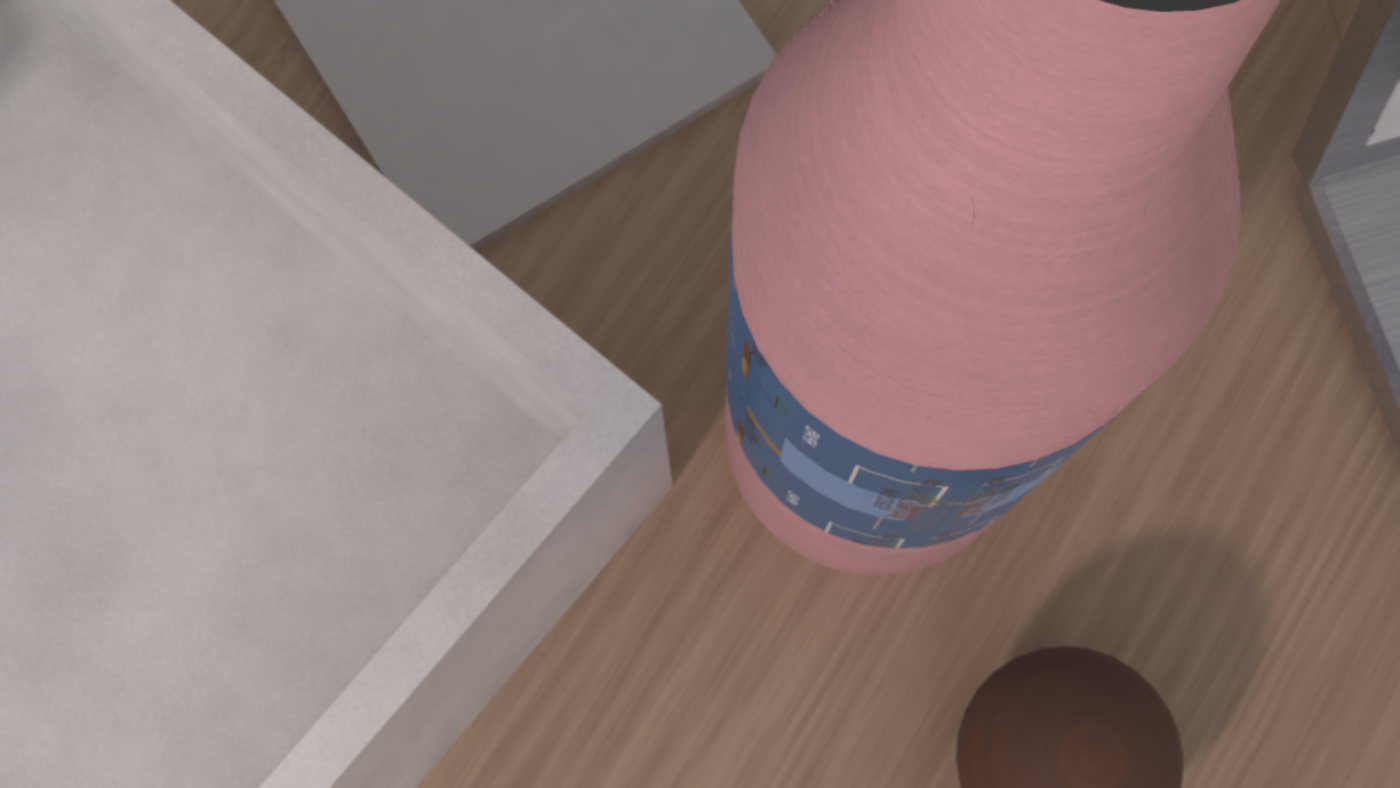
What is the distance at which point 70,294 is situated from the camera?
0.332 m

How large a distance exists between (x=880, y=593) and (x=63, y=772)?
160 millimetres

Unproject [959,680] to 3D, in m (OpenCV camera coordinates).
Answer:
(0.050, 0.056, 0.317)

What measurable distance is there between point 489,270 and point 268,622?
101 millimetres

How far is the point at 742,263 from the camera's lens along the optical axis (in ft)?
0.650

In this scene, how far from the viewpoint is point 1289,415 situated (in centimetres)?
32.8

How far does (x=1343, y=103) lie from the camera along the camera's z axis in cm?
30.5

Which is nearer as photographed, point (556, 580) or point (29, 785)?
point (556, 580)

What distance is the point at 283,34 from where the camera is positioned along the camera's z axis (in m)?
0.348

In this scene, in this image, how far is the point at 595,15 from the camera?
0.344 m

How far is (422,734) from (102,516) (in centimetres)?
9.0

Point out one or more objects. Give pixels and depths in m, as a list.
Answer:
- ball (1068,726): 0.277 m

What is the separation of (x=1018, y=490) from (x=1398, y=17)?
11.5 centimetres

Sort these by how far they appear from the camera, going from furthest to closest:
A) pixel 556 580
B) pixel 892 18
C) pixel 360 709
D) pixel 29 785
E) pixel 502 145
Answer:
pixel 502 145
pixel 29 785
pixel 556 580
pixel 360 709
pixel 892 18

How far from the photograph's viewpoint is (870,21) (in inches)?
6.34

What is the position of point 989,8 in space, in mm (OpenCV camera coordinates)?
(23, -30, 127)

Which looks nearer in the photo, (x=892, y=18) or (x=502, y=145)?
(x=892, y=18)

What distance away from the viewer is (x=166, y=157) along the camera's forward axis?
0.339 meters
